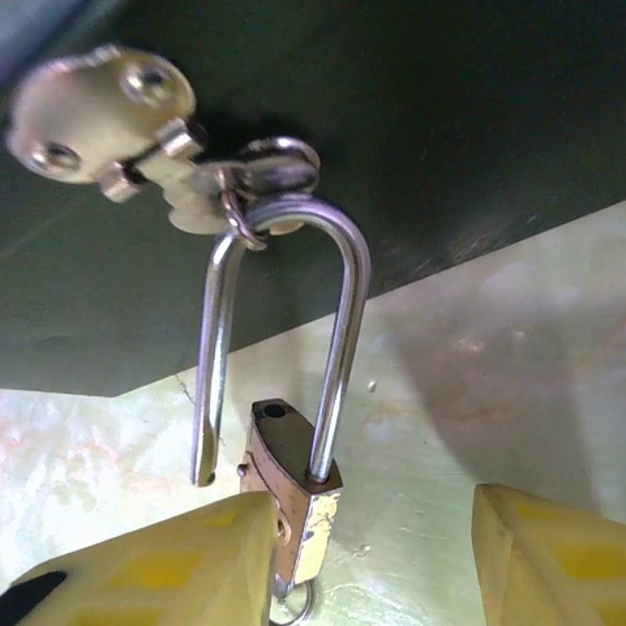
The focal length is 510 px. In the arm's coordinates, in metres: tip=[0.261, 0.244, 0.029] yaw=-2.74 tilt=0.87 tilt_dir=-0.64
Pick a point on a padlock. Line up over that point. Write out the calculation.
Padlock: at (287, 462)
Spot straight below the gripper: (416, 505)
Gap right in the image ≈ -0.016 m
Gap up in the image ≈ 0.009 m
Image right, in the arm's axes = (cos(yaw), sin(yaw)) = (cos(-2.74), sin(-2.74)) = (-0.920, -0.391)
Image up, in the arm's axes = (-sin(yaw), cos(yaw)) = (0.391, -0.920)
Move = gap right * image right + gap up * image up = -0.016 * (-0.920, -0.391) + 0.009 * (0.391, -0.920) = (0.018, -0.002) m
Target = tip + move = (0.261, 0.244) + (0.018, -0.002) = (0.279, 0.242) m
Length of the move = sqrt(0.018^2 + (-0.002)^2) = 0.018 m
Lined up already (within 0.02 m)? 0.018 < 0.02, so yes
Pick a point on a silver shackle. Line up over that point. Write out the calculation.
Silver shackle: at (281, 209)
Spot straight below the gripper: (416, 505)
Gap right in the image ≈ 0.013 m (as if seen from straight overhead; perspective puts the point's pixel left of the landing spot)
Gap up in the image ≈ 0.040 m
Image right, in the arm's axes = (cos(yaw), sin(yaw)) = (cos(-2.74), sin(-2.74)) = (-0.920, -0.391)
Image up, in the arm's axes = (-sin(yaw), cos(yaw)) = (0.391, -0.920)
Move = gap right * image right + gap up * image up = 0.013 * (-0.920, -0.391) + 0.040 * (0.391, -0.920) = (0.004, -0.042) m
Target = tip + move = (0.261, 0.244) + (0.004, -0.042) = (0.265, 0.202) m
Length of the move = sqrt(0.004^2 + (-0.042)^2) = 0.042 m
Lined up already (within 0.02 m)? 0.042 >= 0.02, so no
